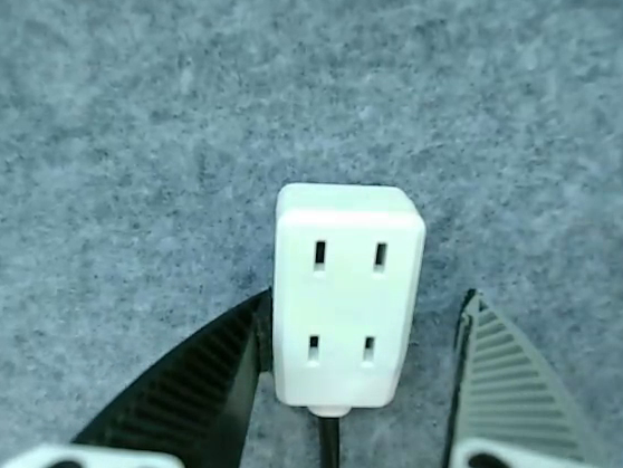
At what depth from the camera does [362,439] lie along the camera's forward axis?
0.14 metres

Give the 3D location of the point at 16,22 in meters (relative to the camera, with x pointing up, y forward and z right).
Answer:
(0.045, 0.106, -0.063)

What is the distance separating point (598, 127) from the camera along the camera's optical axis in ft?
0.37

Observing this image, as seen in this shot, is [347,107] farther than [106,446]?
Yes

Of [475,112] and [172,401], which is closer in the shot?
[172,401]

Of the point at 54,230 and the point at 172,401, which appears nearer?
the point at 172,401

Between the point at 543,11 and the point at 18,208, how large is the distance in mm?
125

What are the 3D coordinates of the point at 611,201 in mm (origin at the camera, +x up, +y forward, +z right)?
(7, 119, 69)

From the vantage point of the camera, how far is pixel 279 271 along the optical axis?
4.16 inches

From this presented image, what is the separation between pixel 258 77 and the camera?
0.11m

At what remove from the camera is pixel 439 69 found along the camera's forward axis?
0.358ft

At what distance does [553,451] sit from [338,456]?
75 mm

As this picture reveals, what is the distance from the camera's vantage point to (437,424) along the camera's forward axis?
0.14m

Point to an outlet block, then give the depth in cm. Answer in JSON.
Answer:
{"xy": [350, 292], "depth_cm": 10.5}

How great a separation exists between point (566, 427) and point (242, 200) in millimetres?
78

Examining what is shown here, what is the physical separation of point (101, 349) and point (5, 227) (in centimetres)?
3.9

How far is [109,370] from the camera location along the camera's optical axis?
135mm

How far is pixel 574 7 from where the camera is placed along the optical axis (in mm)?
105
